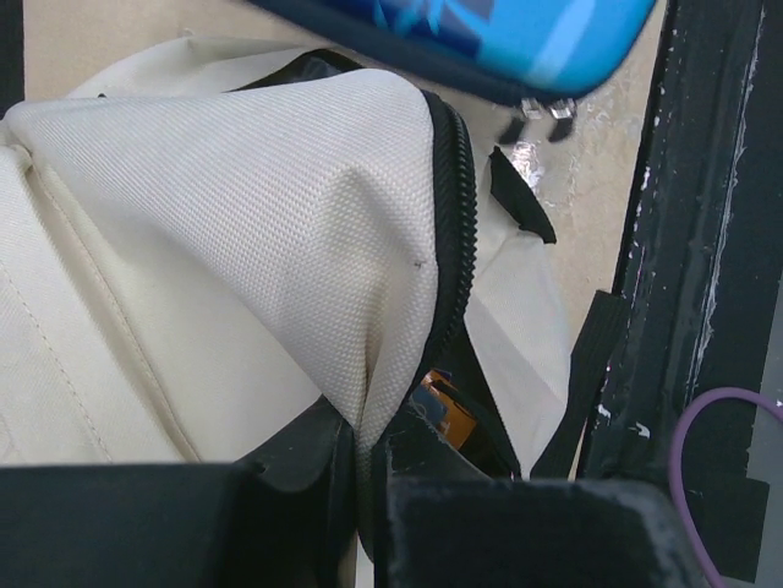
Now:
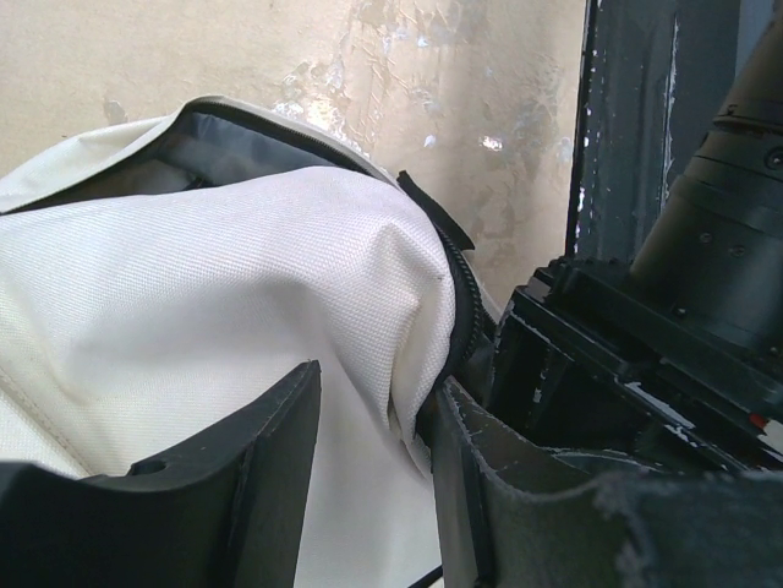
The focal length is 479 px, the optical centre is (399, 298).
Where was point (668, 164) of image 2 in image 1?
[739, 152]
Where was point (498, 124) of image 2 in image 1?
hidden
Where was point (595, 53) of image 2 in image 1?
[675, 32]
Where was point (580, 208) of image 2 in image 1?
[644, 188]
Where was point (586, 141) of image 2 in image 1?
[657, 120]
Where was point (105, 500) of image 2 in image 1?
on the gripper
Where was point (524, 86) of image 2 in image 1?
hidden
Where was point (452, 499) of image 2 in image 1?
on the gripper
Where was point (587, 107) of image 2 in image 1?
[661, 86]
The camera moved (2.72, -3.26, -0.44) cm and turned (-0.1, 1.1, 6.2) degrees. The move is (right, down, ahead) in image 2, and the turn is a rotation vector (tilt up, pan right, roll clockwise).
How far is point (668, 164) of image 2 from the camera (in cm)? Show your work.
Same point in image 1: (739, 152)
Lens distortion: small
Corrected for the turn = (739, 152) rotated by (0.1, -1.1, -6.2) degrees = (708, 118)
Parallax in y = 118 − 164 = -46 px
Pixels from centre = 118 − 298 = -180 px
Depth = (focal length × move down − pixels from centre × move ahead) ÷ parallax = (479 × (-3.26) − (-180) × (-0.44)) ÷ (-46) = (-1561.54 − 79.2) ÷ (-46) = -1640.74 ÷ (-46) = 35.7 cm
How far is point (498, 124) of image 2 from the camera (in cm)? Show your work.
Same point in image 1: hidden, so can't triangulate
Estimated depth ≈ 34.9 cm
